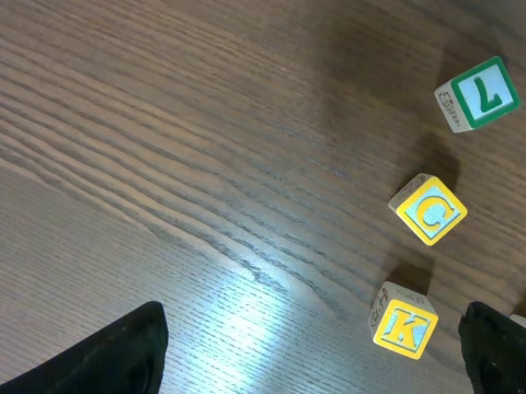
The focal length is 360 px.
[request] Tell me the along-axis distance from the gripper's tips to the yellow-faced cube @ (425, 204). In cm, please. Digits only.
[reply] 10.5
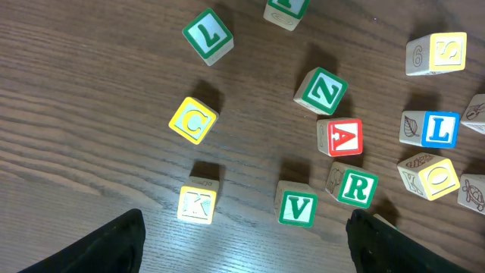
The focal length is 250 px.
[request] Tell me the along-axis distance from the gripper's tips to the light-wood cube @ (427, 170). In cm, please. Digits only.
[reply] 10.5
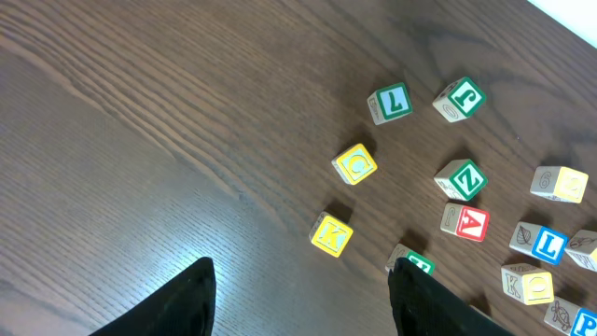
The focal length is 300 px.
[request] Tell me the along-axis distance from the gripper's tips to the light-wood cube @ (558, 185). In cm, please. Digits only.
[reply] 18.6
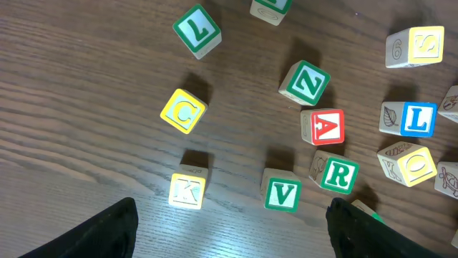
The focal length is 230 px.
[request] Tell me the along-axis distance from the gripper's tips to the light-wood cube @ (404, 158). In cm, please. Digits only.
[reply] 10.5
